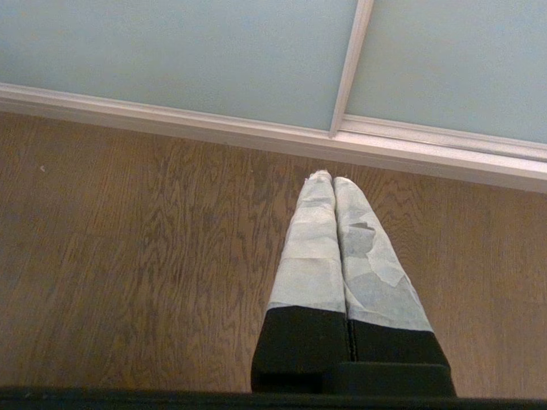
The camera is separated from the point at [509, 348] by 63.2 cm.
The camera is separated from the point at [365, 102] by 59.2 cm.
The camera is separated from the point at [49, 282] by 68.2 cm.
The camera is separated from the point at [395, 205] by 70.3 cm.
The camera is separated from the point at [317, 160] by 73.1 cm.
